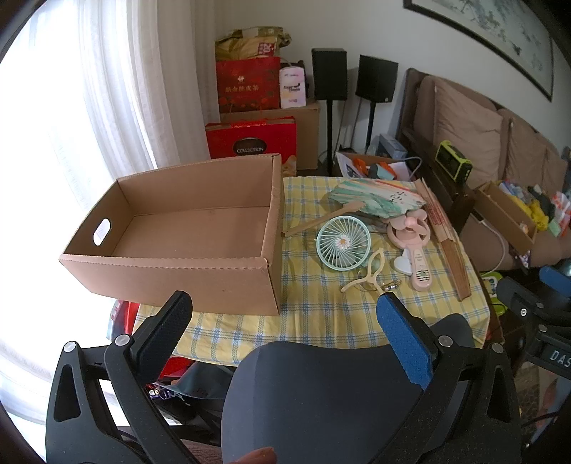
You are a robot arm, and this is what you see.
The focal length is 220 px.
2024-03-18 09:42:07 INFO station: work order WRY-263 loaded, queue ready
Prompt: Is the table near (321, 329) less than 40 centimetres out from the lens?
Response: yes

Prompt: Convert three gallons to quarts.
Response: 12 quarts

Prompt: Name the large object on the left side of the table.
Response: It is an open, empty cardboard box.

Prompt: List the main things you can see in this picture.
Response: I can see a cardboard box, a checked tablecloth, a round white and green grille, scissors, a pink handheld fan, speakers, red boxes, a sofa with cushions, a framed picture, white curtains and black robot grippers.

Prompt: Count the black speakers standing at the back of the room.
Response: There are two black speakers.

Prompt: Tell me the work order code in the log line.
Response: The work order code is WRY-263.

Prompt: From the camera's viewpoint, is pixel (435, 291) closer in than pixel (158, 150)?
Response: yes

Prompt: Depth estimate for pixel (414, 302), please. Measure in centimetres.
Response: 31.3 centimetres

